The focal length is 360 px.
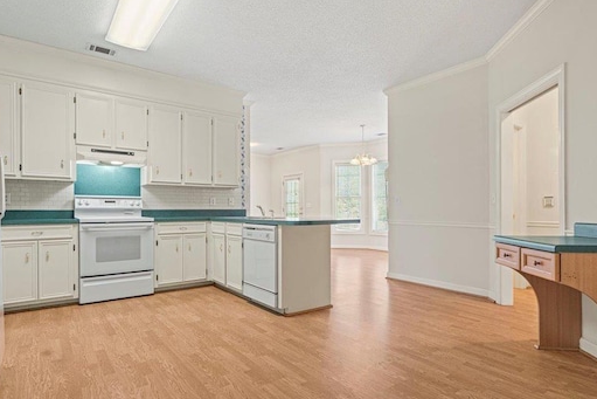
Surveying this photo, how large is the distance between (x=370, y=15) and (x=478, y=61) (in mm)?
1849

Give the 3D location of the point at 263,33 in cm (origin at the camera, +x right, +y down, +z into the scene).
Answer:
(-37, -172, 375)

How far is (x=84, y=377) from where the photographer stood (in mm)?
2154

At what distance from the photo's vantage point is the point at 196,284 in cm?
474

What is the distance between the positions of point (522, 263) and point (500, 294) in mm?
1990

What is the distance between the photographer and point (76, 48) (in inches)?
155

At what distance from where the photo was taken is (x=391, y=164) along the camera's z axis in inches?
221

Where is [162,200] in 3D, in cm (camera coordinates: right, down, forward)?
(-191, 2, 492)

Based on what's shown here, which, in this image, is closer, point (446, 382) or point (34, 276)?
point (446, 382)

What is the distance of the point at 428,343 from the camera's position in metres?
2.85

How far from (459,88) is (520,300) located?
8.85 feet

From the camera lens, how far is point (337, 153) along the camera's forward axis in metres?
10.1

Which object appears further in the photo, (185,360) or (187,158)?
(187,158)

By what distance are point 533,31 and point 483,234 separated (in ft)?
7.23

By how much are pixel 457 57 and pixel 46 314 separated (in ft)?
17.8

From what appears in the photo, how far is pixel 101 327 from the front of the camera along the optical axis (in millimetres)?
3111

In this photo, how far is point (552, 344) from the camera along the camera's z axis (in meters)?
2.78

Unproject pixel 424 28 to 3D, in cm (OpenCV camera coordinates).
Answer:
(127, -172, 375)

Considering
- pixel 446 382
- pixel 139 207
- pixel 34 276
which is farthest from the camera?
pixel 139 207

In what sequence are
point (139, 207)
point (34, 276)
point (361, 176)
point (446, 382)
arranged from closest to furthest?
point (446, 382)
point (34, 276)
point (139, 207)
point (361, 176)

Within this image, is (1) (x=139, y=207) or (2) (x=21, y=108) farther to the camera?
(1) (x=139, y=207)

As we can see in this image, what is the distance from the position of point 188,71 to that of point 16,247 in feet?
9.40

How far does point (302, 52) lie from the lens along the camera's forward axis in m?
4.22
